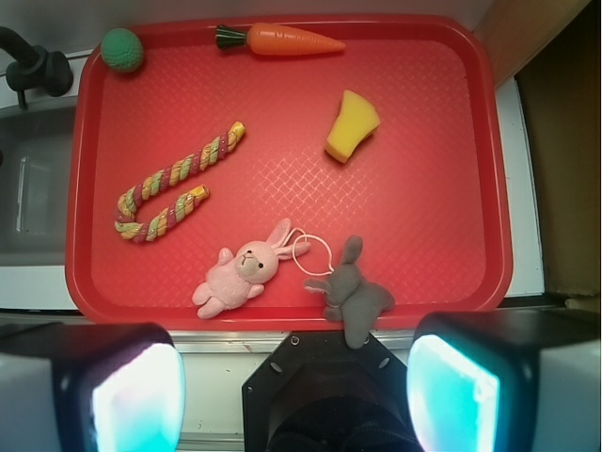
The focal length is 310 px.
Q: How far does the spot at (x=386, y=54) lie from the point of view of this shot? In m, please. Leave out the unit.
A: 0.309
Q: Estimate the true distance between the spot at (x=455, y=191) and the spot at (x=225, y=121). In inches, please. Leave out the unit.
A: 9.3
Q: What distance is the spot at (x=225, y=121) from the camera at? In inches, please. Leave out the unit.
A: 12.0
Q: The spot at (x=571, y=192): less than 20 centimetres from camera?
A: no
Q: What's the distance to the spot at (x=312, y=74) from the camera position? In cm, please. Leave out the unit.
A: 30.8
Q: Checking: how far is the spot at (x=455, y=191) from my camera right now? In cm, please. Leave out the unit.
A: 29.5
